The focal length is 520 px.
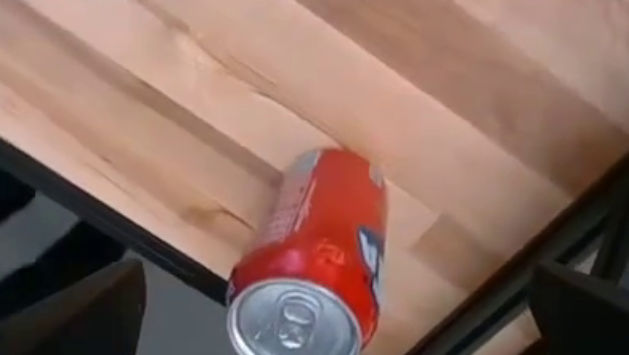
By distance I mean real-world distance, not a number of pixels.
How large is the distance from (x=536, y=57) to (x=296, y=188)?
5.34 inches

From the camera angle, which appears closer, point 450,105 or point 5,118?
point 450,105

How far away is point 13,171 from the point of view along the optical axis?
345 millimetres

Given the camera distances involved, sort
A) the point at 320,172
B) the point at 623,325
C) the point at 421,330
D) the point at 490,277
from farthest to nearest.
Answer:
1. the point at 421,330
2. the point at 490,277
3. the point at 320,172
4. the point at 623,325

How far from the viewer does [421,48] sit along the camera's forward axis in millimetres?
269

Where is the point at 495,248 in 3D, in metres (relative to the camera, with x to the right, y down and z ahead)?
(0.107, 0.042, 0.311)

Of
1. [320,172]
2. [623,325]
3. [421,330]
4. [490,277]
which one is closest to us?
[623,325]

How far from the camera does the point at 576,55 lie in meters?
0.257

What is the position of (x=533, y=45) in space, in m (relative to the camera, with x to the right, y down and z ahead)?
(0.107, -0.064, 0.259)

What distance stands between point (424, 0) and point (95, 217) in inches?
9.91

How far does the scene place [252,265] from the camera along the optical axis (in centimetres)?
20.7

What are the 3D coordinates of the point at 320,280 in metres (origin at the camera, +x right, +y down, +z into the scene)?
(0.002, 0.039, 0.198)

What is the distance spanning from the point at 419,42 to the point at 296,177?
3.68 inches

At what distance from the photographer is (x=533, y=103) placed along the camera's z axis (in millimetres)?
271

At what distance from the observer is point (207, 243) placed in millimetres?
347

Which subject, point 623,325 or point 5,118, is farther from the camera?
point 5,118

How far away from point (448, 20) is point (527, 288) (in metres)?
0.155

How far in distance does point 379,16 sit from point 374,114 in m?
0.052

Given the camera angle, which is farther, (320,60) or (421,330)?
(421,330)

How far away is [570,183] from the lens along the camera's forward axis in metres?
0.286

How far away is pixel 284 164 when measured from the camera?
12.27 inches

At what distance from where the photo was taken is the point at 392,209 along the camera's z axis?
0.312 metres

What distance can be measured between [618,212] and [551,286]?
18.2 centimetres
